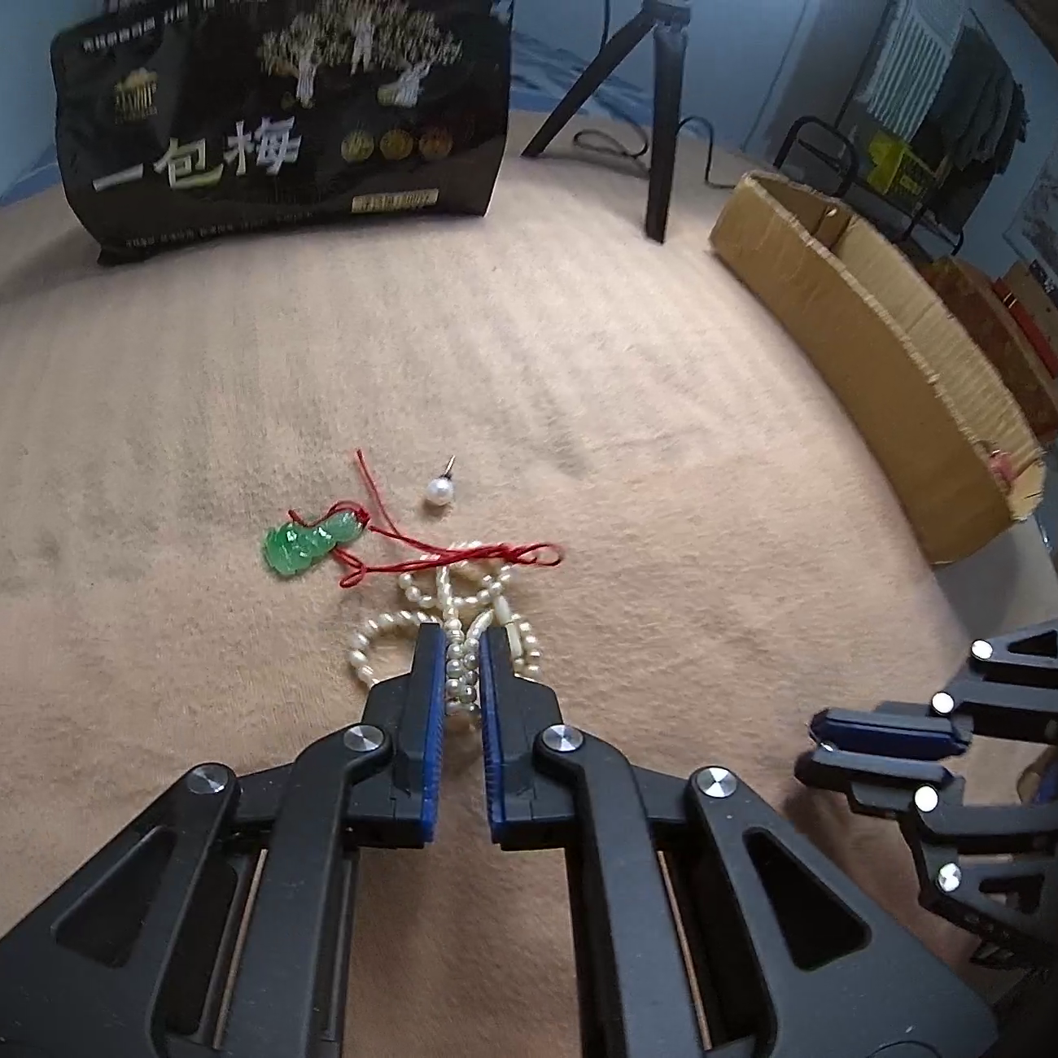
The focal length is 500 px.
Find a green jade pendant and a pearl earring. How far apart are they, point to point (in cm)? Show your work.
Green jade pendant: at (290, 548), depth ~ 14.6 cm
Pearl earring: at (439, 490), depth ~ 15.8 cm
Offset in the image plane ~ 4.8 cm
Depth offset = 15.8 - 14.6 = 1.2 cm
Distance = sqrt(offset in the image plane**2 + depth offset**2) = sqrt(4.8**2 + 1.2**2) = 4.9 cm
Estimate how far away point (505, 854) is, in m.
0.11
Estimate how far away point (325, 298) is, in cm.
20.2
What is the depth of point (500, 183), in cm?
28.0
